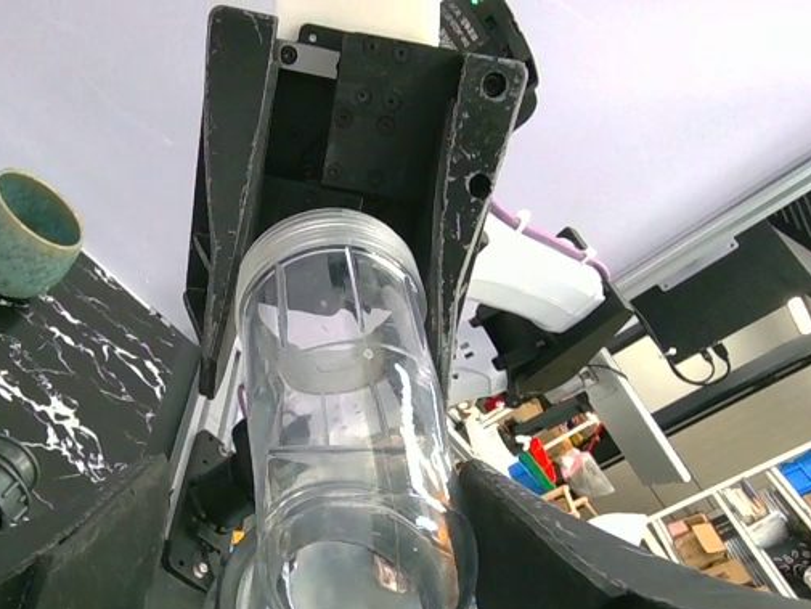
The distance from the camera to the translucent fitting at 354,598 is one hundred nineteen millimetres.
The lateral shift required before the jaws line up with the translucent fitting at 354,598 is nine millimetres right.
